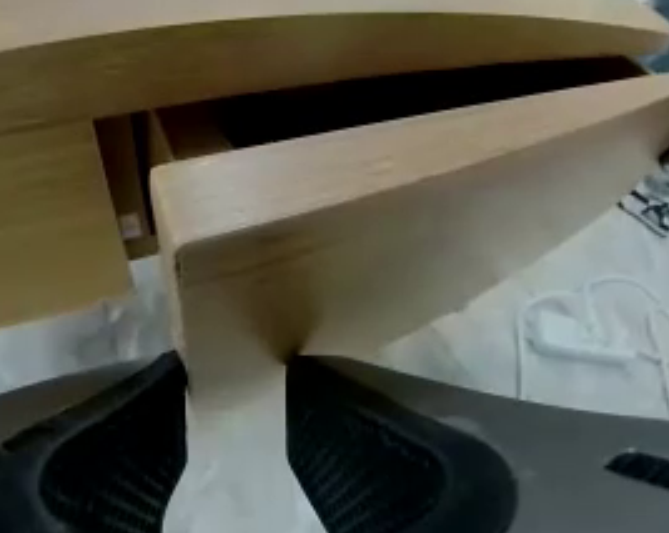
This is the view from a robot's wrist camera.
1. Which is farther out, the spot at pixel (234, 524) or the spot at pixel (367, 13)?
The spot at pixel (234, 524).
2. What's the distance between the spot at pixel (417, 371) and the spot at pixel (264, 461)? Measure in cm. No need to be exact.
Around 23 cm.
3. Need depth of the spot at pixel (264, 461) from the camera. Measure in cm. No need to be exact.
Around 42 cm.
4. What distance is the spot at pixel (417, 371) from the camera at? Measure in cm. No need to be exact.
Around 53 cm.
